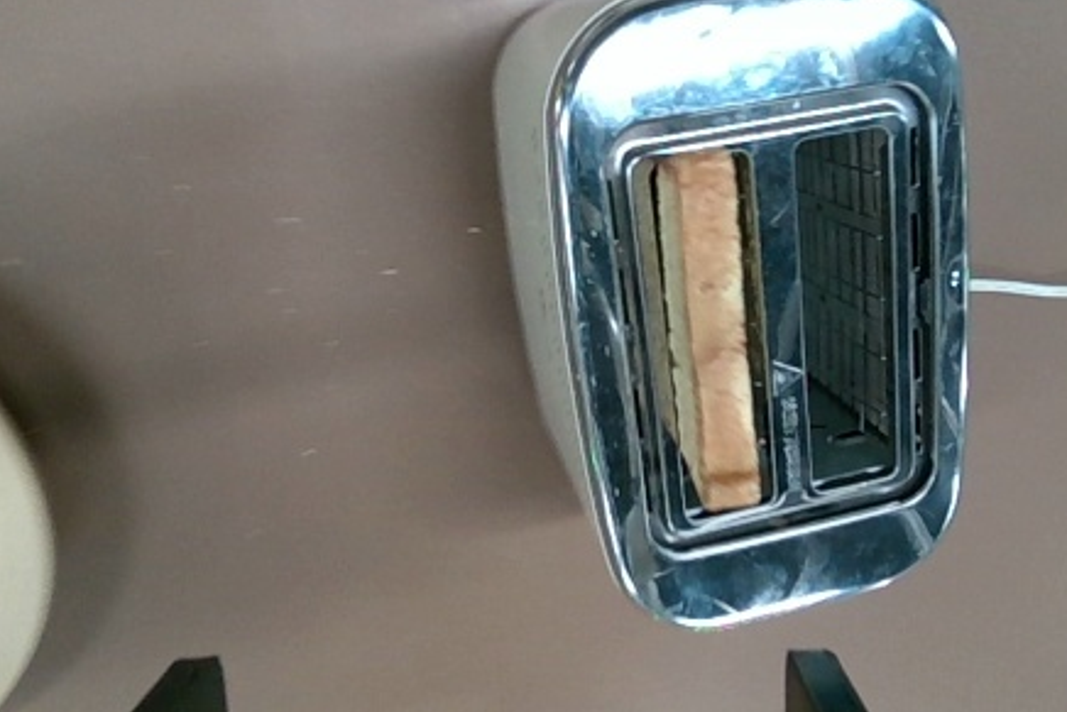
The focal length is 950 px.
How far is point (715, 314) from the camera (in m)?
0.33
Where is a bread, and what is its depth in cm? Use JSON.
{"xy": [698, 184], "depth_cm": 32.0}
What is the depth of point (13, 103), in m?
0.44
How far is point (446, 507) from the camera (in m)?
0.54
